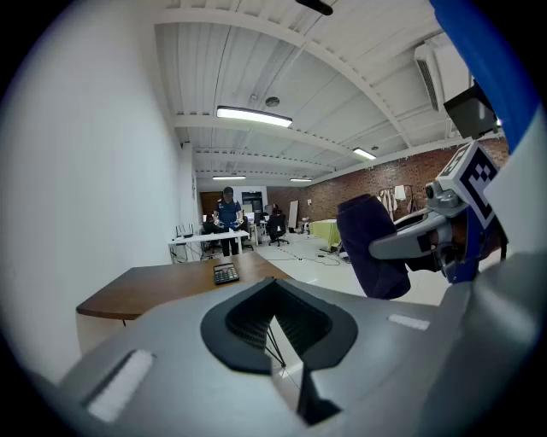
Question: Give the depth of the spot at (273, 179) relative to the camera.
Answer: 5643 mm

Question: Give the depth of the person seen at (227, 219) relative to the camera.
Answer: 2386 mm

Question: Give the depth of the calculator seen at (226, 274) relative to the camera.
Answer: 602 mm

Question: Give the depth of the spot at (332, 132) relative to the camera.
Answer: 2713 mm

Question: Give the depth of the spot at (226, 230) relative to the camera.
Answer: 2456 mm

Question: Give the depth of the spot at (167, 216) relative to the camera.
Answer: 1651 mm

